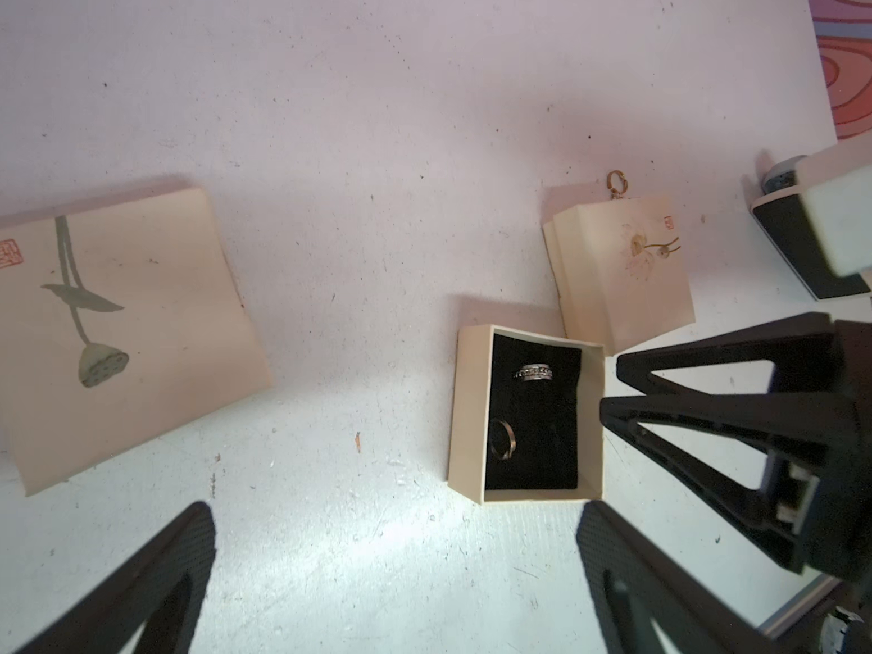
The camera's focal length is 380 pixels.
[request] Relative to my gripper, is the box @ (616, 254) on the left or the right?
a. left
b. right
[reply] b. right
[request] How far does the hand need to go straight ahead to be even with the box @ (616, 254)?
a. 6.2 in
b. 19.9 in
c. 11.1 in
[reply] a. 6.2 in
